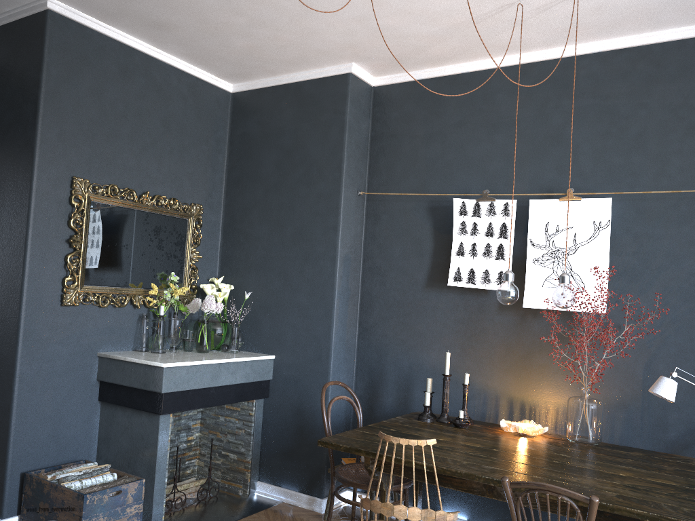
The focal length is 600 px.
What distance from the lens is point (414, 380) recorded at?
158 inches

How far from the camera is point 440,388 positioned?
3.91 metres

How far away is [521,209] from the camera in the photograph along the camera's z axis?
371 cm

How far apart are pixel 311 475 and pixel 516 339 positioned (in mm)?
1625

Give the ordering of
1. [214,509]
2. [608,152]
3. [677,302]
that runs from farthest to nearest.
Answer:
[214,509]
[608,152]
[677,302]

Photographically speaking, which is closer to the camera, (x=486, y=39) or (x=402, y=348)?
(x=486, y=39)

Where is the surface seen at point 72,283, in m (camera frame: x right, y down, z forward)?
(-1.65, 0.08, 3.61)

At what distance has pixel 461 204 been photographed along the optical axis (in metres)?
3.80

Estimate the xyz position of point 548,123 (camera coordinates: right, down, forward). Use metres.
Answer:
(1.22, -0.89, 3.66)

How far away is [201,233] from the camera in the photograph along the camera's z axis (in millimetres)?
4476

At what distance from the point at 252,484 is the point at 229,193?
214 centimetres

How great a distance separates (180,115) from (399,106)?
1.55 meters

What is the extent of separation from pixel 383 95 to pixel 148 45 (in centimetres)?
162

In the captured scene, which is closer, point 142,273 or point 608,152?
point 608,152

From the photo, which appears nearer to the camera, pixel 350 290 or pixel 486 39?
pixel 486 39

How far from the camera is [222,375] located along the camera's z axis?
385 centimetres

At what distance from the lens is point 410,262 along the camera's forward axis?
4.09 m

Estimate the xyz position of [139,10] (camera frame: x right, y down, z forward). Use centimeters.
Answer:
(-121, -151, 350)

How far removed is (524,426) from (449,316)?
2.80 feet

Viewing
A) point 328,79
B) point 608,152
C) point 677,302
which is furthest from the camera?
point 328,79

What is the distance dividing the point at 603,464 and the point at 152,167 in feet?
10.6

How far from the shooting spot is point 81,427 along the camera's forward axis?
3.69m

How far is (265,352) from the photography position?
432cm
